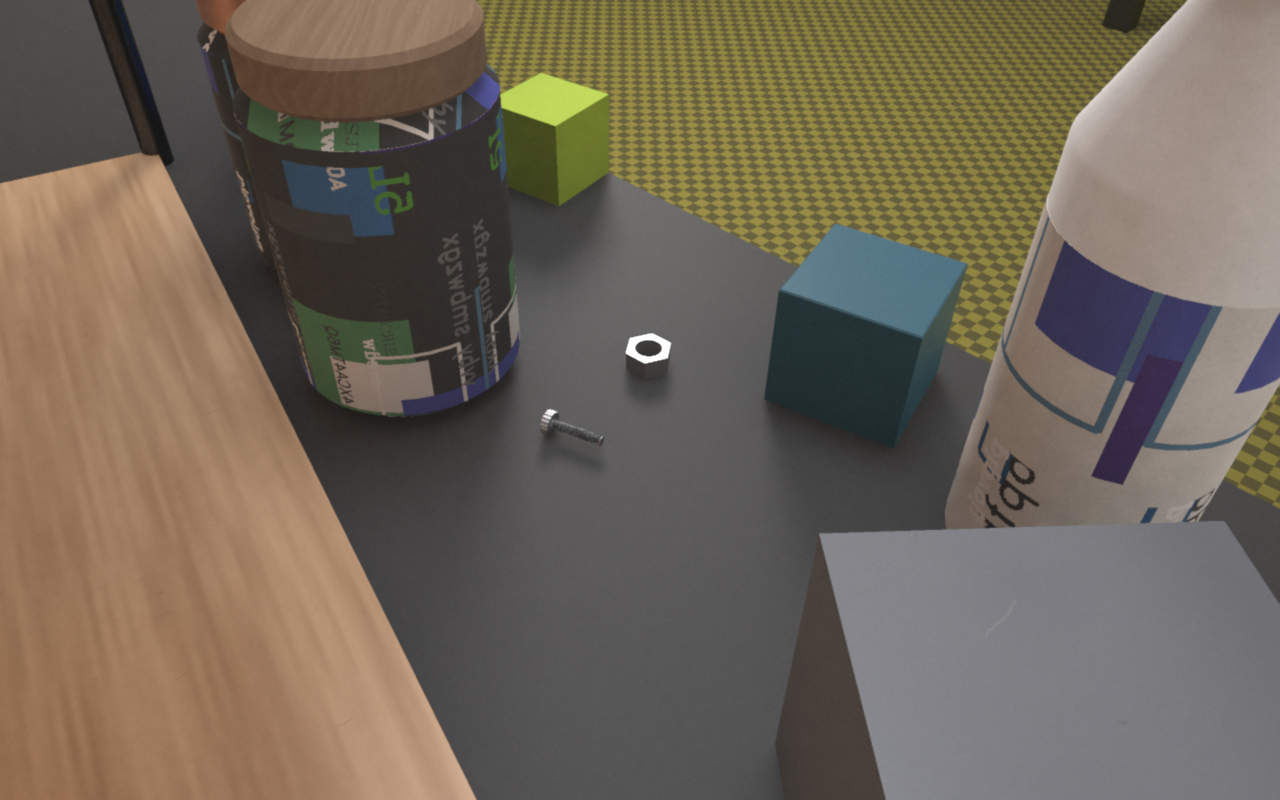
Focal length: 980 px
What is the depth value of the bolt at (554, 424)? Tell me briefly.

Roughly 28.2 cm from the viewpoint.

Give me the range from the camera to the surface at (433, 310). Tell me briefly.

Estimated at 26.1 cm.

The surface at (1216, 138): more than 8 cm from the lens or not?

yep

